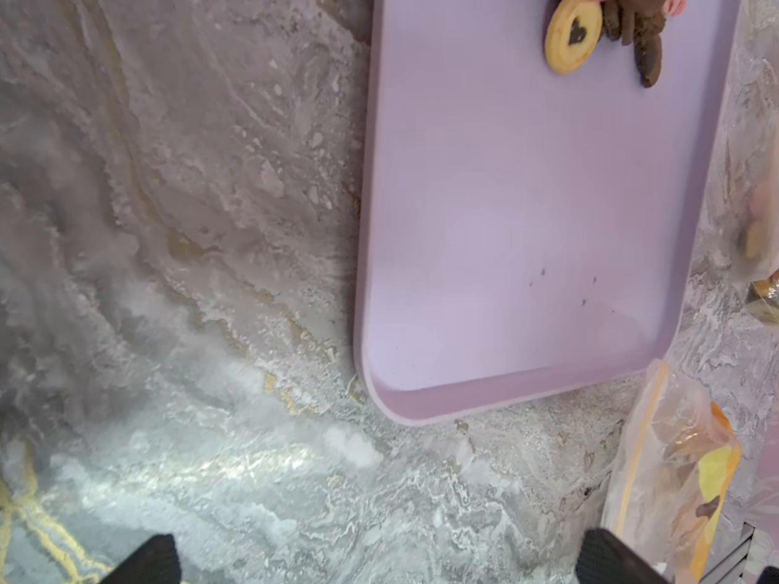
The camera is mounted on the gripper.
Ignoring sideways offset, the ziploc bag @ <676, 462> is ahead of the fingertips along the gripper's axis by 13 cm.
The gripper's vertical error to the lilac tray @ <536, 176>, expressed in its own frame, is 5 cm up.
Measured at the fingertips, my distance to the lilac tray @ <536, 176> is 17 cm.
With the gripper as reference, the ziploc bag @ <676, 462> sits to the right.
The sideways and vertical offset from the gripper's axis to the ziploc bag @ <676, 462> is 18 cm right and 10 cm down.
